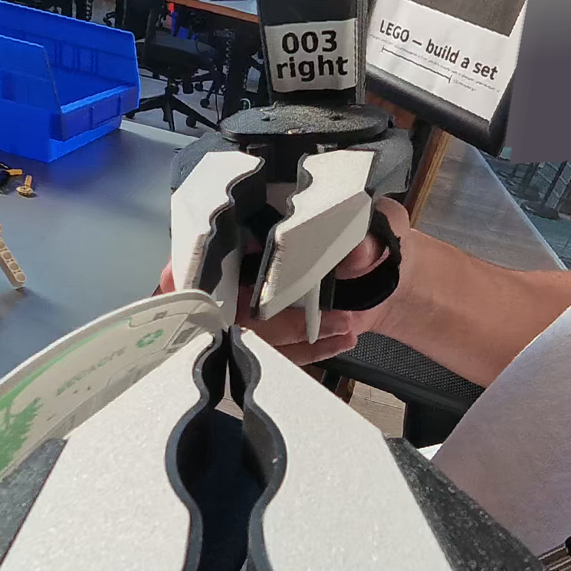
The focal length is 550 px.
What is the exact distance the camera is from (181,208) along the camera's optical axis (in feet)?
0.630

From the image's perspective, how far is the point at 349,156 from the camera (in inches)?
8.74

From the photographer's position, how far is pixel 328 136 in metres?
0.237

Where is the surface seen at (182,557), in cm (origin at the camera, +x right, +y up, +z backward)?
(-1.4, -3.7, -6.8)

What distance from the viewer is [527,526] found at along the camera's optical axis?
241 millimetres

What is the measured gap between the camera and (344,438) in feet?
0.312

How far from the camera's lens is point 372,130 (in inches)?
9.46

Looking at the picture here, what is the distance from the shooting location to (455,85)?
0.623m

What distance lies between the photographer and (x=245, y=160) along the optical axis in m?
0.227

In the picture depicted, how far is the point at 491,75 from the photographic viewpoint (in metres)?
0.593

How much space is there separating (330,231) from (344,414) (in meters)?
0.083

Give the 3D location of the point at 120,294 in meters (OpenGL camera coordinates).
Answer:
(-0.114, -0.010, -0.369)

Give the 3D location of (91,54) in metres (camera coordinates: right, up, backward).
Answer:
(-0.237, 0.263, -0.701)
